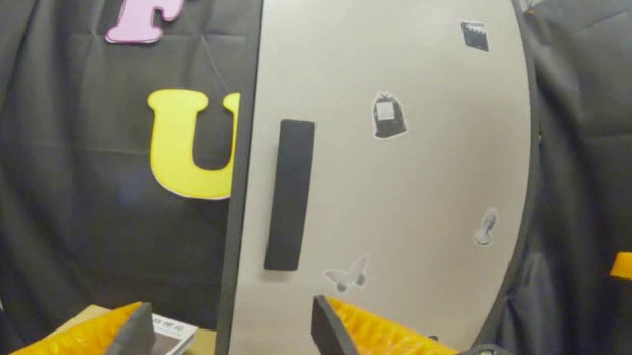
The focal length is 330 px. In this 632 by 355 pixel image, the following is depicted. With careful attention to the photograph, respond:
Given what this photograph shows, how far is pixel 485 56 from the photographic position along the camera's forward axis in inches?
15.51

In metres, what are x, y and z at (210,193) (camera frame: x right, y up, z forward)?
(-0.272, -0.050, 0.818)

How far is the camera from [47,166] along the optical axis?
716 mm

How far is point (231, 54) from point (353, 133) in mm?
712

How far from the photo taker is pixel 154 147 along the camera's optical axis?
2.640 ft

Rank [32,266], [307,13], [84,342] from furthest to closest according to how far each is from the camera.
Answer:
1. [32,266]
2. [307,13]
3. [84,342]

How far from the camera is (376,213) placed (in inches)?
14.23

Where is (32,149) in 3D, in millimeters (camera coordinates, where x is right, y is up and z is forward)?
(-835, 80, 697)

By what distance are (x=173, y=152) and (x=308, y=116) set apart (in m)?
0.60

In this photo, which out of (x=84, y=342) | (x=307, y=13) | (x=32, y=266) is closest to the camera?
(x=84, y=342)

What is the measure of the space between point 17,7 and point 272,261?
4.136 feet

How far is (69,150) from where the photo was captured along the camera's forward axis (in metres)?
0.74

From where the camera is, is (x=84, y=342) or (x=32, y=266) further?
(x=32, y=266)

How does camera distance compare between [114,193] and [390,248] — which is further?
[114,193]

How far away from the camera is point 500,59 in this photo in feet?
1.32

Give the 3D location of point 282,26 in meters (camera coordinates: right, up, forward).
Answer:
(-0.030, 0.193, 0.330)

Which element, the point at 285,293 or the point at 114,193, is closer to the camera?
the point at 285,293

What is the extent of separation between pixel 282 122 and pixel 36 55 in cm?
100.3

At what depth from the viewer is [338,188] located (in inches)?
13.79

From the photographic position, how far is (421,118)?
369 mm

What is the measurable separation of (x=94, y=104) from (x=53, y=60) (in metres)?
0.25

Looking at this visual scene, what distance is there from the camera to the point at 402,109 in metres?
0.36

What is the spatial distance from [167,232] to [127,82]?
52.1 cm
